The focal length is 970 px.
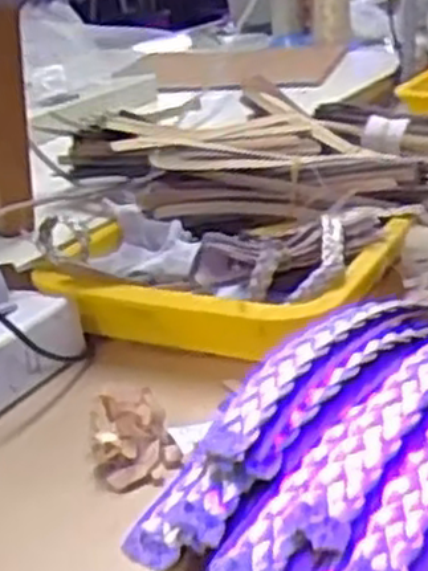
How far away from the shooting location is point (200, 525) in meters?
0.232

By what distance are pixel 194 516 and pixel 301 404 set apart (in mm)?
40

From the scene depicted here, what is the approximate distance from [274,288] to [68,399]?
0.161 metres

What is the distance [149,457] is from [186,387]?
0.284 feet

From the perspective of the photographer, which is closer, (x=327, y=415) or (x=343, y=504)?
(x=343, y=504)

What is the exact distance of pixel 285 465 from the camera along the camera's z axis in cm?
23.6

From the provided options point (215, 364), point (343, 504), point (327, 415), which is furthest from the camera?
point (215, 364)

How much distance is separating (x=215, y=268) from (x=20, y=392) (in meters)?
0.149

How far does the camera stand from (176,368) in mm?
555

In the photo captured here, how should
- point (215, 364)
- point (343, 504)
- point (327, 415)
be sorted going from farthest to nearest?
point (215, 364), point (327, 415), point (343, 504)

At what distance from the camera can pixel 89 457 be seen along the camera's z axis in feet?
1.506

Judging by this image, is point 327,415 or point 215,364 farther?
point 215,364

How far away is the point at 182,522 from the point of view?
9.20 inches

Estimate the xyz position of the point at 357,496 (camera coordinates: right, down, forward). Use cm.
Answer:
(3.3, 4.9, 22.4)

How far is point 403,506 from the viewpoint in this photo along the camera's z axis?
0.225 metres

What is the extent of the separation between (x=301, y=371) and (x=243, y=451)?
3.2cm

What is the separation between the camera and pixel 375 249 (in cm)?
58.9

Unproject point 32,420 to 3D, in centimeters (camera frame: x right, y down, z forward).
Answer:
(-9.6, 7.1, 50.3)

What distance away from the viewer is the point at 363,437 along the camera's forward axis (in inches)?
9.21

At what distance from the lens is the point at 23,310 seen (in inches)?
21.64

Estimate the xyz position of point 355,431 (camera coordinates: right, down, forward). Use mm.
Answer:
(34, 35, 235)

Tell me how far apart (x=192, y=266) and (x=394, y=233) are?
129 millimetres
